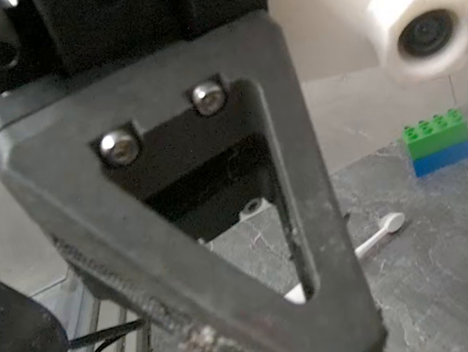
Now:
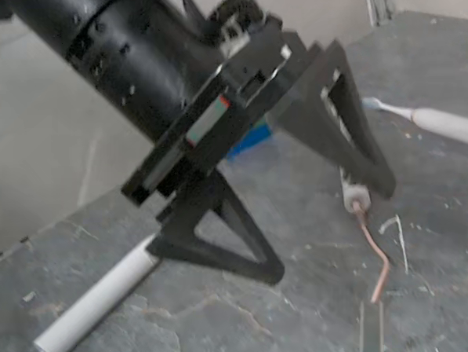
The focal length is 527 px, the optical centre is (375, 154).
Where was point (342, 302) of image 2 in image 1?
out of view
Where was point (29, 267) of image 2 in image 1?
hidden
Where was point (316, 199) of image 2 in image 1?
out of view
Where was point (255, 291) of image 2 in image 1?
out of view
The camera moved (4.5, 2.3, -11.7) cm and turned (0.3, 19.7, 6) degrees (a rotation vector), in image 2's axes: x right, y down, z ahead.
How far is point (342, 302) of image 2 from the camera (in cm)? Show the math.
In image 1: out of view, so can't triangulate
Estimated depth ≈ 42.0 cm
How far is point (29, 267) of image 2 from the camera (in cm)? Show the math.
In image 1: hidden, so can't triangulate
Estimated depth ≈ 55.4 cm
